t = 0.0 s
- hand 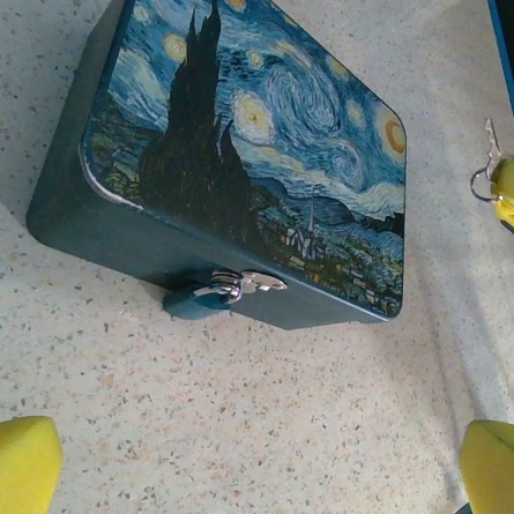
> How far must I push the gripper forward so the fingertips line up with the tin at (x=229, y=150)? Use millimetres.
111 millimetres
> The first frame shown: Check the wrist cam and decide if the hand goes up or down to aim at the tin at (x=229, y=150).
up
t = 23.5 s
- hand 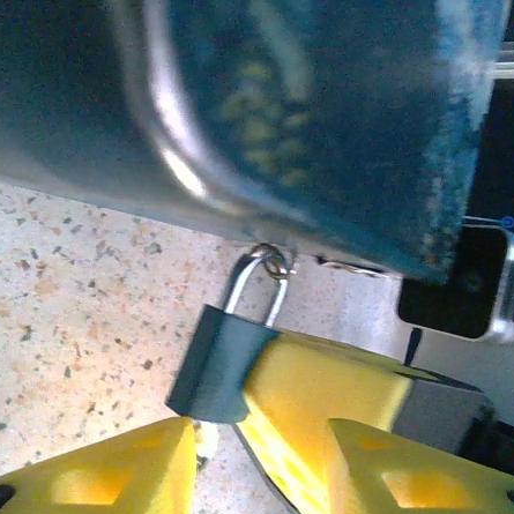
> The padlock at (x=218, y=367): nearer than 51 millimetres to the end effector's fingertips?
yes
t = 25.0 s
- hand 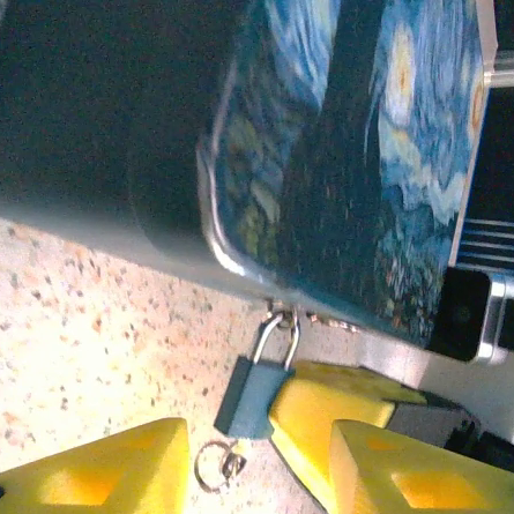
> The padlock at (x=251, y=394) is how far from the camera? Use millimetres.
139 millimetres
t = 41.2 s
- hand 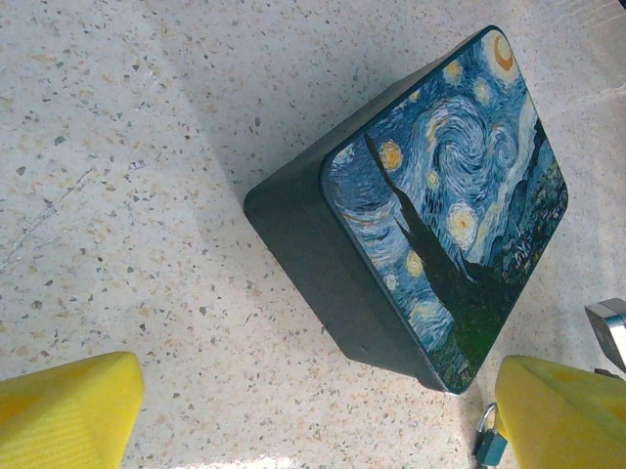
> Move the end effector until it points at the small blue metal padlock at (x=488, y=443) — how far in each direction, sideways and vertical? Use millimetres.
133 millimetres to the right; 205 millimetres down
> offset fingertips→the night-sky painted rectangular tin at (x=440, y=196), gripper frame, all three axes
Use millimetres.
56 millimetres to the right; 8 millimetres up; 99 millimetres forward
